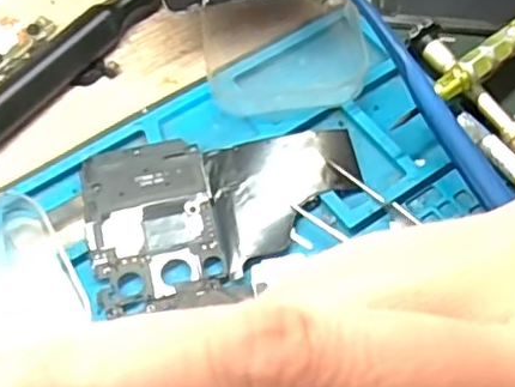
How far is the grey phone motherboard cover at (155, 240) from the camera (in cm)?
25.5
